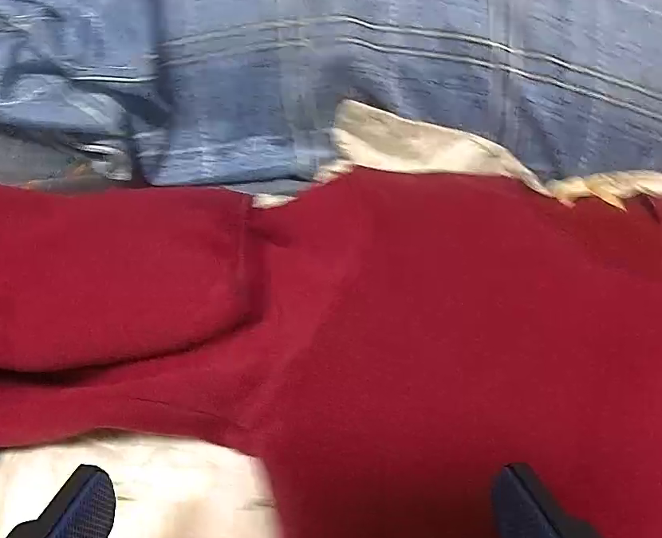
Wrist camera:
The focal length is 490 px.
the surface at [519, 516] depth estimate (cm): 9.2
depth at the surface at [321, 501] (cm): 13.0
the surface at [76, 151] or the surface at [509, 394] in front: surface at [509, 394]
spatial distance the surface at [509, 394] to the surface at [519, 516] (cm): 7.3
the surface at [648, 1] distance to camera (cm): 27.4
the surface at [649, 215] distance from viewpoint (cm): 28.2
